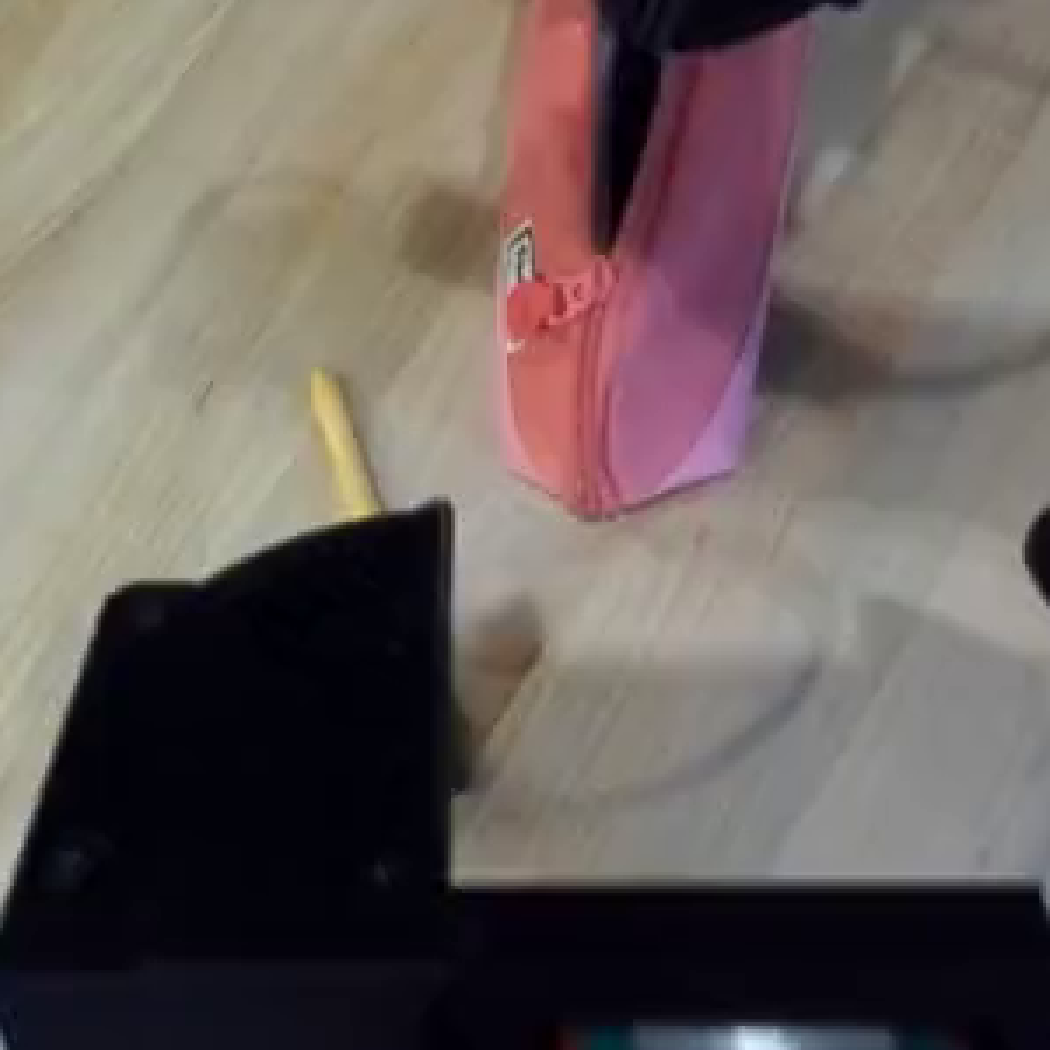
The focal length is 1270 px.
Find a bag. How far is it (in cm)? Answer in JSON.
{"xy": [631, 313], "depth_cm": 33.7}
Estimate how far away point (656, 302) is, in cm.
34.3
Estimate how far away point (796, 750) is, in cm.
38.4
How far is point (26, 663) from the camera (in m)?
0.427
